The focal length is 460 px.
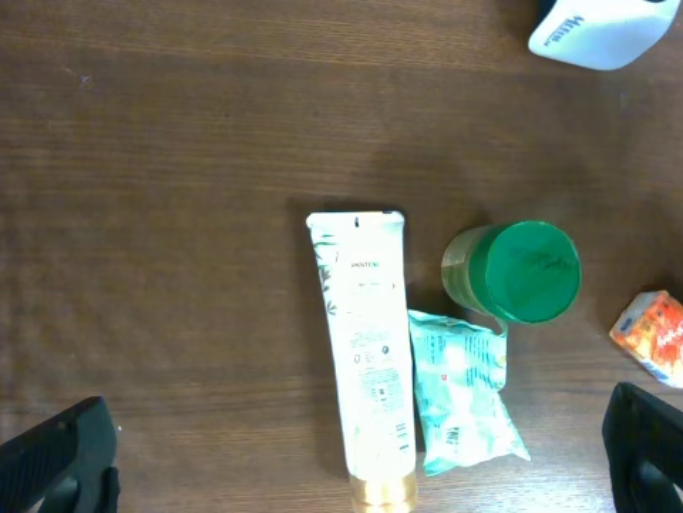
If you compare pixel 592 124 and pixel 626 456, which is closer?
pixel 626 456

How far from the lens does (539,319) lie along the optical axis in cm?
28.9

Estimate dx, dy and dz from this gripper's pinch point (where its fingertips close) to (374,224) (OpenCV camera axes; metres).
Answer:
(0.025, -0.058, 0.252)

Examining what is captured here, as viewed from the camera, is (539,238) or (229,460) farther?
(229,460)

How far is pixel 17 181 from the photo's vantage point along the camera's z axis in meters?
0.334

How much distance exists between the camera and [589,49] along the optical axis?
0.360 metres

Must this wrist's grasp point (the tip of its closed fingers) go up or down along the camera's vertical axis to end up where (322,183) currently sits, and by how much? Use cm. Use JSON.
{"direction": "up", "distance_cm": 9.1}

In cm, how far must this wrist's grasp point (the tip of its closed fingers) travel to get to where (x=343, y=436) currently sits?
24.8

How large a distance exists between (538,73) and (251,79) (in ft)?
0.778

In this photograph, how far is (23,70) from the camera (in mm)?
336

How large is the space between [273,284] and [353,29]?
21.1 cm

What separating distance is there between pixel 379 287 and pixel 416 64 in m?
0.183

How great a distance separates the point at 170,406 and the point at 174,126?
20.9 cm

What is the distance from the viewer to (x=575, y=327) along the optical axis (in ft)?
1.255

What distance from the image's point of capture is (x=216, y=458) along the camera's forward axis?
1.134ft

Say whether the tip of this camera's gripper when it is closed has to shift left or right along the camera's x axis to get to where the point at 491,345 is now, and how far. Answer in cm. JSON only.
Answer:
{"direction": "right", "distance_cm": 10.6}

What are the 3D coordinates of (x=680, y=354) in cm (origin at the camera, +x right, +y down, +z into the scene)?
(27.4, 7.9, 36.4)

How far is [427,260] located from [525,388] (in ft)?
0.440

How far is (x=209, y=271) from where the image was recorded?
348 mm

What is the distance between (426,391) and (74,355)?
0.847 ft

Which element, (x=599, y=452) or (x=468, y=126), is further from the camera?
(x=468, y=126)

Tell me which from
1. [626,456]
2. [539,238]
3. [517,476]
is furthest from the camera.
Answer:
[517,476]

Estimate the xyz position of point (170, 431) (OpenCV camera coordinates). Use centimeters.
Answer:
(-12.7, 12.9, 34.2)

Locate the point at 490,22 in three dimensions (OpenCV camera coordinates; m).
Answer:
(0.123, -0.194, 0.379)

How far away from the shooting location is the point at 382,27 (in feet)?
1.208

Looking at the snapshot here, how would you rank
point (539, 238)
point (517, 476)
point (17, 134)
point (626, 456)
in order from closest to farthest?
point (626, 456) < point (539, 238) < point (17, 134) < point (517, 476)

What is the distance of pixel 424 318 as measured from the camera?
13.65 inches
